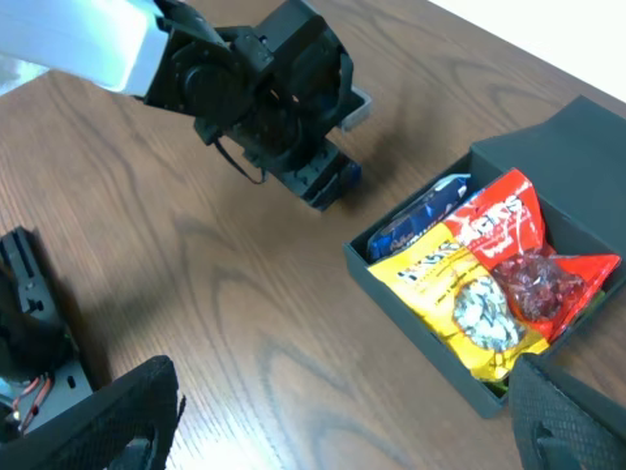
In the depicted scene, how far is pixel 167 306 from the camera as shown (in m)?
0.51

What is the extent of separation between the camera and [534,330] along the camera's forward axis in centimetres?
38.4

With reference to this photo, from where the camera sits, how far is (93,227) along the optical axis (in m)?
0.59

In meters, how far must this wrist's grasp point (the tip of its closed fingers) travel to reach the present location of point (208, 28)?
0.29

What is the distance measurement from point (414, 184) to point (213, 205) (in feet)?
0.88

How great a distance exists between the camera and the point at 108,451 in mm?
71

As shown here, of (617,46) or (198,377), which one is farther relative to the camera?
(617,46)

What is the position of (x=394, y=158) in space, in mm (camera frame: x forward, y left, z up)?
(567, -111, 103)

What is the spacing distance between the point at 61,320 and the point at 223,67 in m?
0.36

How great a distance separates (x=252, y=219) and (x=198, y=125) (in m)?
0.19

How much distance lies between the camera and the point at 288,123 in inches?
15.51

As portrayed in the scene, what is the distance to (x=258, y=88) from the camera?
34.5 cm

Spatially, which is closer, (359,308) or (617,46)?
(359,308)

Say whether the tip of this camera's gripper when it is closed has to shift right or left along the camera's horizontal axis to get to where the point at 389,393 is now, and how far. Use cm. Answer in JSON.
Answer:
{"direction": "right", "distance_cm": 7.1}

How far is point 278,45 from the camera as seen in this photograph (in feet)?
1.09

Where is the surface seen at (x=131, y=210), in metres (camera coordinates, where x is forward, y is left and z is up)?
(0.599, 0.251, 0.033)

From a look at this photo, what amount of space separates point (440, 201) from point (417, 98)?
9.65 inches

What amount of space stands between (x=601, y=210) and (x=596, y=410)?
437 mm

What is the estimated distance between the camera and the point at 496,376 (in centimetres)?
35.2

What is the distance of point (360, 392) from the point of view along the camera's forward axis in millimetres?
423

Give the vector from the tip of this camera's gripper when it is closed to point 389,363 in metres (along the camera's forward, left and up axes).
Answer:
(0.337, -0.074, -0.098)

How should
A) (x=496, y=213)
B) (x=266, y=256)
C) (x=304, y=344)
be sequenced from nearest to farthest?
(x=496, y=213), (x=304, y=344), (x=266, y=256)

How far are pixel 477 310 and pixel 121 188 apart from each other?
0.51m

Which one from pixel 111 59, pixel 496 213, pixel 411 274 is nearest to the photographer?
pixel 111 59

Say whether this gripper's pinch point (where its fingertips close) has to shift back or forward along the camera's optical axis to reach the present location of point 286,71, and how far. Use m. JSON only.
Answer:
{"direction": "forward", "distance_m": 0.252}

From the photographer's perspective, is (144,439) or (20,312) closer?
(144,439)

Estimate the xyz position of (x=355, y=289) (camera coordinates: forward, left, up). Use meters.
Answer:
(0.480, -0.049, -0.062)
